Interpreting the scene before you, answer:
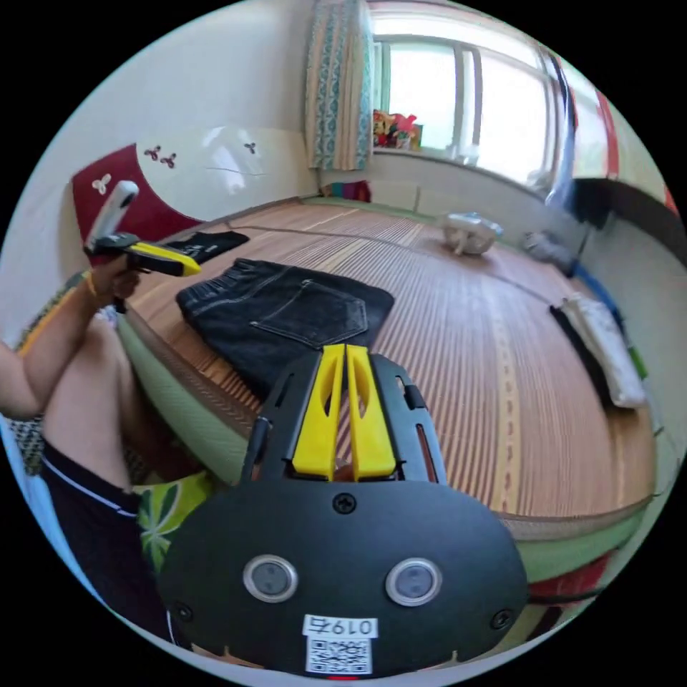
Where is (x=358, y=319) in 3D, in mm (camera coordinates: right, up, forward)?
(29, 65, 422)

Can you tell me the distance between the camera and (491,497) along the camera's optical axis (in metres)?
0.226

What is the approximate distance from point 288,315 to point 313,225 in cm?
102.9

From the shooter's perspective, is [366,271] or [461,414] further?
[366,271]

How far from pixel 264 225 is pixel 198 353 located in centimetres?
119.8

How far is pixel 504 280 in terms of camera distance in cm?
77.8

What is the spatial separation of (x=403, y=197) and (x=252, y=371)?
2402mm

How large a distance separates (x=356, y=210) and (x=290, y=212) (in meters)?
0.618

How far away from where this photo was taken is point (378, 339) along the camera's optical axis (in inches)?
18.03

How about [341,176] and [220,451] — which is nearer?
[220,451]

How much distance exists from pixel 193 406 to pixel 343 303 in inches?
15.54

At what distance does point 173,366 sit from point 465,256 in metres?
1.352

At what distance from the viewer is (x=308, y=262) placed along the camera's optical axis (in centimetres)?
73.3

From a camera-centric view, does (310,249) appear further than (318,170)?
No

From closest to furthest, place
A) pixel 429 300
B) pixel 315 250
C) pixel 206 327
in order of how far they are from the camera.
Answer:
1. pixel 206 327
2. pixel 429 300
3. pixel 315 250

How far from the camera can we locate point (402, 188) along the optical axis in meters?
1.737

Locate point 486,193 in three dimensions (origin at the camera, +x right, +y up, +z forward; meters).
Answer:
(1.473, 1.631, 1.393)

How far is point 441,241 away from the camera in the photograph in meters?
1.092

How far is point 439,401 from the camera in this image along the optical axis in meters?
0.355

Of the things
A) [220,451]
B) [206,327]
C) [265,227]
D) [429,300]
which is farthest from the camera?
[265,227]

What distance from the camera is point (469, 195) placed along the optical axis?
4.879ft

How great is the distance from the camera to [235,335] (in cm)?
37.7

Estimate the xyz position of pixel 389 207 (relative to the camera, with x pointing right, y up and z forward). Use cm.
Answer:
(48.9, 156.4, 185.9)
